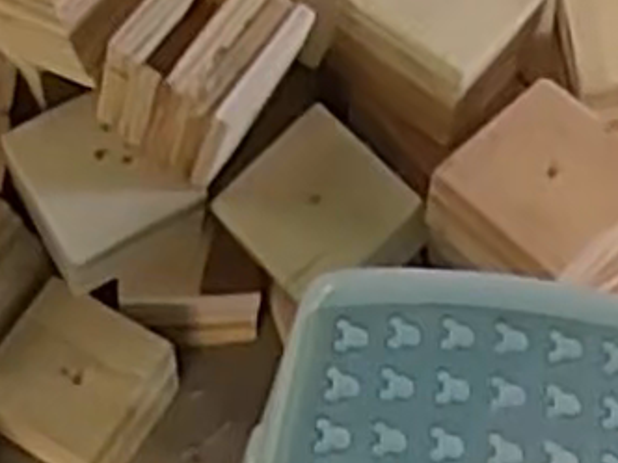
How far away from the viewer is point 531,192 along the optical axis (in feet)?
2.35

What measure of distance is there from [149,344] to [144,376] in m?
0.02

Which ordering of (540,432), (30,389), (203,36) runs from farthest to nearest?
(30,389)
(203,36)
(540,432)

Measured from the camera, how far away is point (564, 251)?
27.65 inches

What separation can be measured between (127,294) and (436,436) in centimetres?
34.5

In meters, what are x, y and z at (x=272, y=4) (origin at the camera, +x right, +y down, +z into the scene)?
(-0.021, -0.132, 0.758)

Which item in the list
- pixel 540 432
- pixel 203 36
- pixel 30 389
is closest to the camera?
pixel 540 432

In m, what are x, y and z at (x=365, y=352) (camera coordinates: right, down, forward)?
(0.025, 0.054, 0.590)

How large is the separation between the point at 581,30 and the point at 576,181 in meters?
0.11

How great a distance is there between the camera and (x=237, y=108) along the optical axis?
736 millimetres

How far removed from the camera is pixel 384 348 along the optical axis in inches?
23.29

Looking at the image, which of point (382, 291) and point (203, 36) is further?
point (203, 36)

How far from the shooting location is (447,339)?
596mm

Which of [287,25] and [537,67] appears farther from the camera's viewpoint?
[537,67]

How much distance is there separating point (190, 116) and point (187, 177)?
8.0 cm

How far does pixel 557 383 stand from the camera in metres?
0.59

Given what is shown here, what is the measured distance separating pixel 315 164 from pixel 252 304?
13.1cm

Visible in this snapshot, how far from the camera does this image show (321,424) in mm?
573

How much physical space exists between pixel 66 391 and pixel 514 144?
324mm

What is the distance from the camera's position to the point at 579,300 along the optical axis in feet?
2.02

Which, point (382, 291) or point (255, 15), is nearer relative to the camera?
point (382, 291)

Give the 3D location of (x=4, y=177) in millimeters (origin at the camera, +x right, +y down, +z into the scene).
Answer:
(-199, -35, 846)

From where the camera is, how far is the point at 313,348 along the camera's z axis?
0.59 meters
